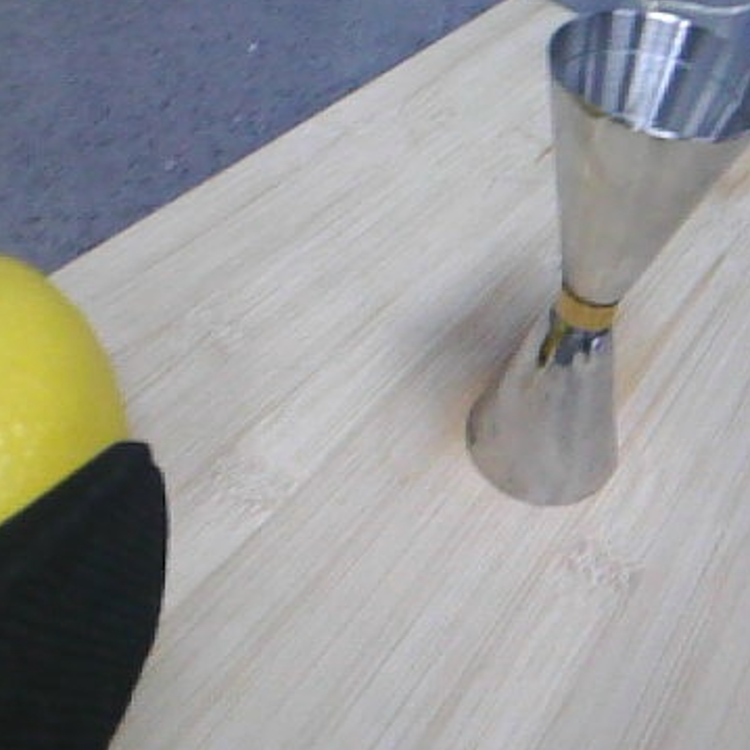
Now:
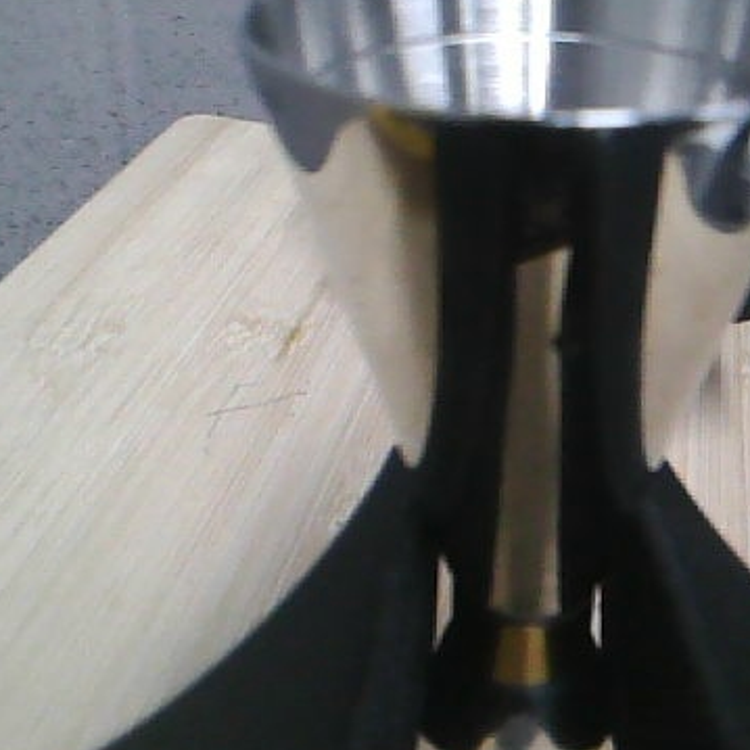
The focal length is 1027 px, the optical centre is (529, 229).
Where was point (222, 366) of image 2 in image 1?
[504, 153]
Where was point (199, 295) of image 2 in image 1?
[501, 110]
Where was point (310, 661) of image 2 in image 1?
on the gripper
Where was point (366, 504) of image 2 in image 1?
on the gripper
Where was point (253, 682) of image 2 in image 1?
on the gripper
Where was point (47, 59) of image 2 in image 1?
out of view
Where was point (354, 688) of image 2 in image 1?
on the gripper
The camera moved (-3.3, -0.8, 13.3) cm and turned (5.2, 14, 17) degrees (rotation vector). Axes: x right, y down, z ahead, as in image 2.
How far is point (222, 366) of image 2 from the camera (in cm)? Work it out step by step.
Same point in image 1: (504, 153)
Lens distortion: small
Corrected for the turn = (504, 153) rotated by (-5.2, -14, -17) degrees = (242, 293)
Disparity in y = 293 − 366 = -73 px
Pixels from centre = 293 − 229 = 64 px
Depth = (focal length × move down − pixels from centre × move ahead) ÷ disparity = (1027 × (-0.8) − 64 × 13.3) ÷ (-73) = (-821.6 − 851.2) ÷ (-73) = -1672.8 ÷ (-73) = 22.9 cm
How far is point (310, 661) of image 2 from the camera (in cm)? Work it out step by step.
Same point in image 1: it moves with the camera, so can't triangulate
Estimated depth ≈ 7.3 cm
